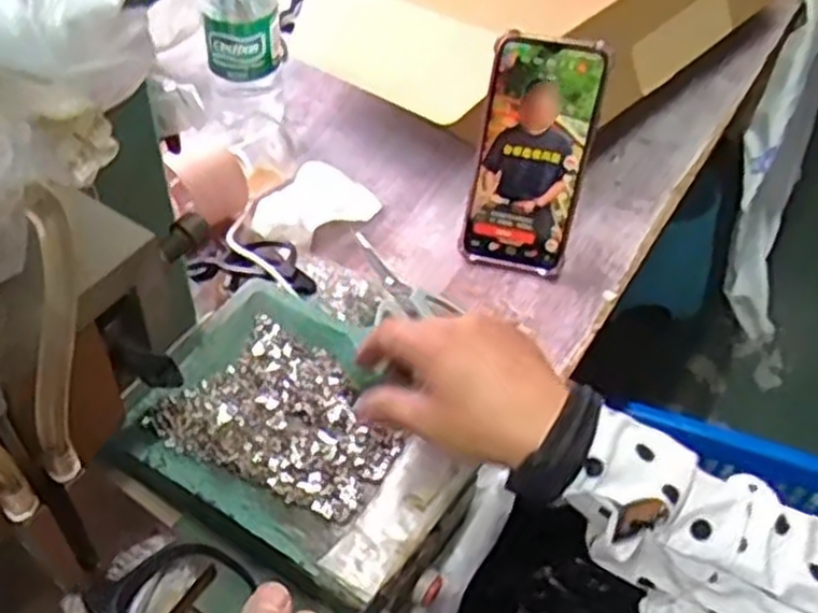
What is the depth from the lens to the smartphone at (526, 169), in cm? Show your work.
Edges: (554, 39), (514, 269)
True size parallel to the image plane ≈ 16.9 cm
Size in pixels = √((554 − 514)² + (269 − 39)²) = 233 px
Focal length ≈ 850 px
Distance = focal length × true size / size in pixels = 850 × 16.9 / 233 = 61.7 cm
